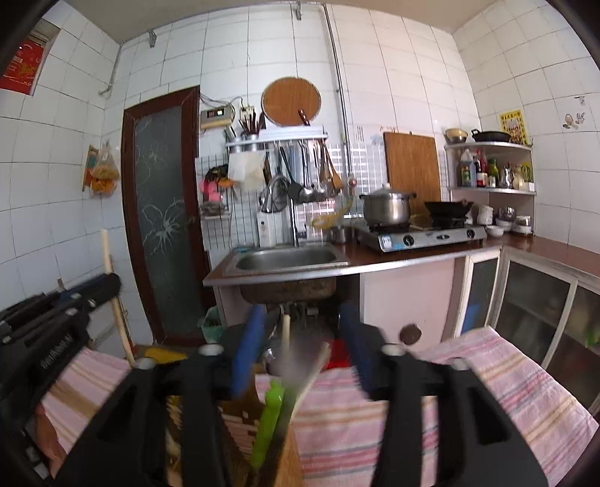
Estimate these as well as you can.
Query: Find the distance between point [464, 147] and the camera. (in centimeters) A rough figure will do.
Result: approx. 127 cm
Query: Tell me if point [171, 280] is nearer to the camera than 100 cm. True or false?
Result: false
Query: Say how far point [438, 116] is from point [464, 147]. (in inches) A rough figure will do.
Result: approx. 13 in
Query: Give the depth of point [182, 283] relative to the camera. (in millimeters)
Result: approx. 1445 mm
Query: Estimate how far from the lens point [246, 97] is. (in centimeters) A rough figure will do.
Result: approx. 122 cm
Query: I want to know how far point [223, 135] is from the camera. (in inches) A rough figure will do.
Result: approx. 49 in
